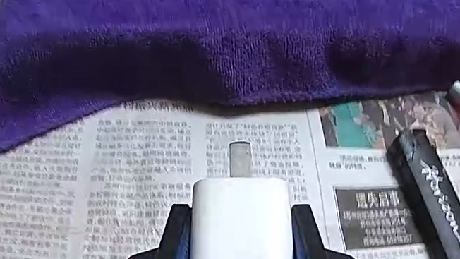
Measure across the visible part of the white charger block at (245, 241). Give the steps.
Real size: about 2.4 cm
Edges: (190, 241), (292, 241)
Size in the image = 292 - 190 = 102 px
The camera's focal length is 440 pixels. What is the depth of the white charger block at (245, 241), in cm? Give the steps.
Depth = focal length * real size / size in the image = 440 * 2.4 / 102 = 10.4 cm
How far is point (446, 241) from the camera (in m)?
0.166
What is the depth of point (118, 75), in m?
0.188
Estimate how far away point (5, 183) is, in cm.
16.5
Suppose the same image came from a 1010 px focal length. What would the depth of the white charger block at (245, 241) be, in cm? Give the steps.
Depth = focal length * real size / size in the image = 1010 * 2.4 / 102 = 23.8 cm
